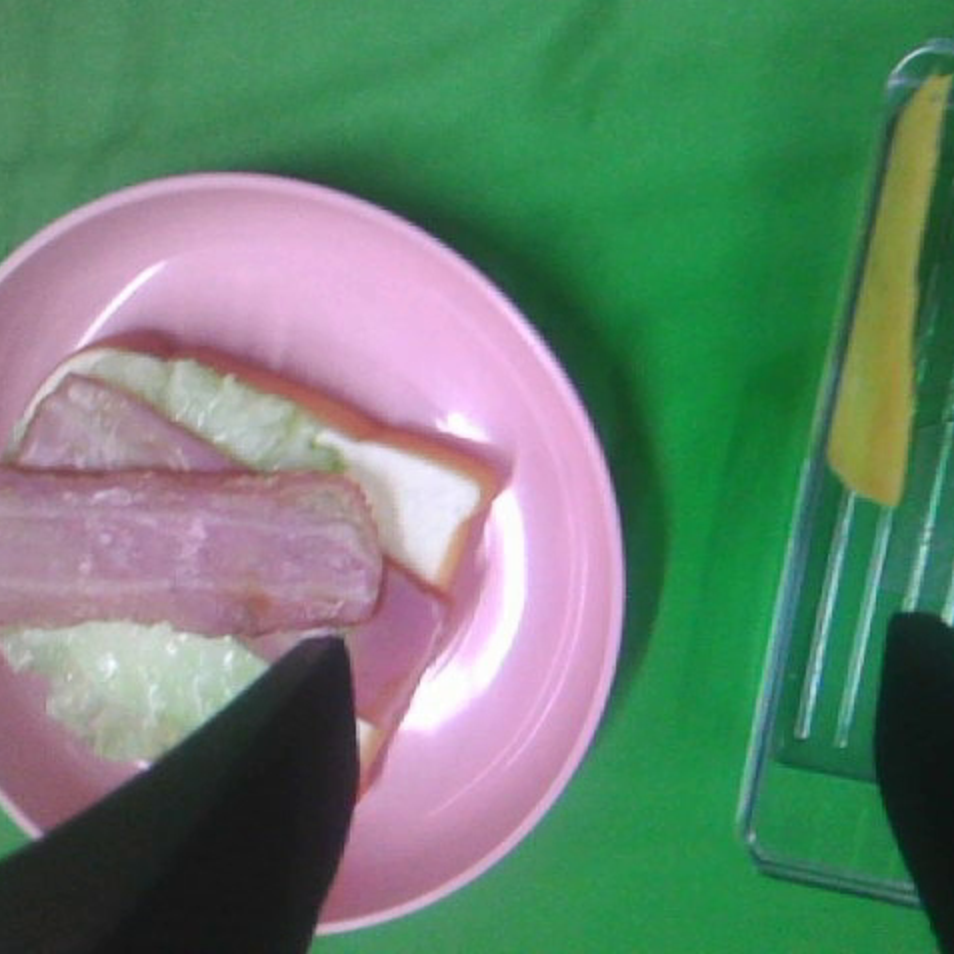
Input: If you push the bacon strip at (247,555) sideways from its left side, as seen from the camera, does it move away from the gripper or toward the gripper?
Output: toward the gripper
Input: For a narrow frame that holds only half the photo, left or right, which half should go in so the bacon strip is excluded?
Output: right
